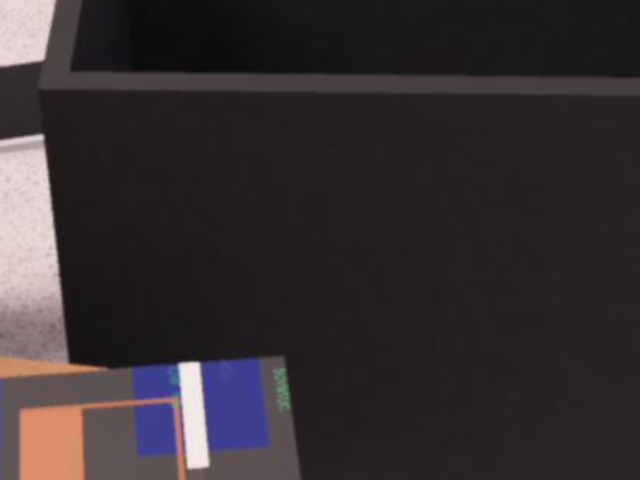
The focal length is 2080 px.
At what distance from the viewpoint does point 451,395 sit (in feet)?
2.85

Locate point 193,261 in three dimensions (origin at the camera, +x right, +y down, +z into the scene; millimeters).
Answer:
(-50, 9, 821)

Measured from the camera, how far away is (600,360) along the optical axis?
2.798ft

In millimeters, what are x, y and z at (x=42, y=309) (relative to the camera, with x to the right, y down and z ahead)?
(-133, 34, 994)

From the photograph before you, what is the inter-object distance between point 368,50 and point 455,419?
0.20 m

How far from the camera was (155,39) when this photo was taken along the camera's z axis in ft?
3.23

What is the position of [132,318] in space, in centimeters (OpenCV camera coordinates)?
(-7.6, 3.2, 84.2)

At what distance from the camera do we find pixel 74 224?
2.653ft

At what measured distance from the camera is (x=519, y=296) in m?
0.83

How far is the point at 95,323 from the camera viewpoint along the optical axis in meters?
0.84

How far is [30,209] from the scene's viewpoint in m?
1.05

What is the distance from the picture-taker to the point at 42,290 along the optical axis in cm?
100.4

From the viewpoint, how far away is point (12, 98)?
3.620 feet

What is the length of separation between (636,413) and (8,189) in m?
0.36

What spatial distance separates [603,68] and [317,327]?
23.1 cm
